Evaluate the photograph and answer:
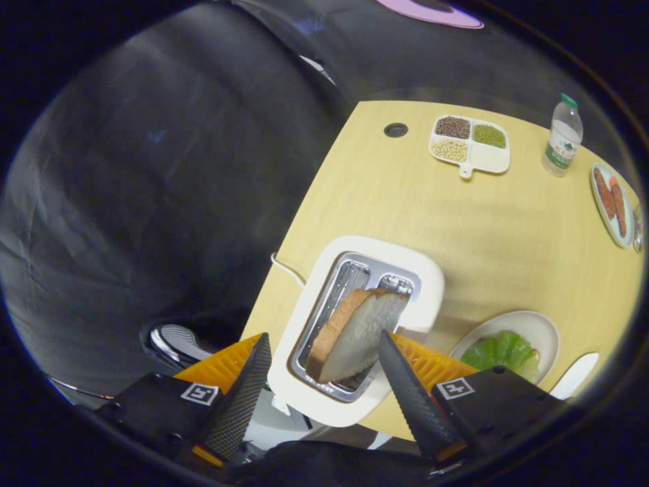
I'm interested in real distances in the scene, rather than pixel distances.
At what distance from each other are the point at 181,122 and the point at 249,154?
22.9 centimetres

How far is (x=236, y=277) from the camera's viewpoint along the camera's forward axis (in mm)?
719

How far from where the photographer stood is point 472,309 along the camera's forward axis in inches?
10.30

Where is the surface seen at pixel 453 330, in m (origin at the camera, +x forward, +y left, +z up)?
(0.266, -0.192, -0.146)

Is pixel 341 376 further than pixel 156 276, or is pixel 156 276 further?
pixel 156 276

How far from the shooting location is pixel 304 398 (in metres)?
0.169

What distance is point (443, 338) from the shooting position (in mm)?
269

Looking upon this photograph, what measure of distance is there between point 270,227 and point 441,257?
548 mm

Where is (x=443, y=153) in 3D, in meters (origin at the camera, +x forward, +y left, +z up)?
(0.345, -0.224, 0.199)

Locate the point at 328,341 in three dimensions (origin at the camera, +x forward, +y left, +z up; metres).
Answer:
(0.129, -0.003, -0.072)

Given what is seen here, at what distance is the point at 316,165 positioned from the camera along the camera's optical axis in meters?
0.709

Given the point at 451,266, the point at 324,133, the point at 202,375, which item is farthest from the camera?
the point at 324,133

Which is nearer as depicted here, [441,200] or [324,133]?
[441,200]

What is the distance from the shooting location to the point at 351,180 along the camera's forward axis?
45.3 centimetres

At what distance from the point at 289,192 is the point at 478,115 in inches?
24.40

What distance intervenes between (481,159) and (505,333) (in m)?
0.337

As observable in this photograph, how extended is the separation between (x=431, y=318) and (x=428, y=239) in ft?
0.717

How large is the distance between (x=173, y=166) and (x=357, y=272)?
0.520 meters

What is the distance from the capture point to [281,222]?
0.738 m

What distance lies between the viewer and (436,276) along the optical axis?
6.14 inches

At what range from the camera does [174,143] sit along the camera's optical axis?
386 millimetres

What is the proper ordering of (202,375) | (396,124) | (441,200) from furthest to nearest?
1. (396,124)
2. (441,200)
3. (202,375)

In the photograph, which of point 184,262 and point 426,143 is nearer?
point 426,143
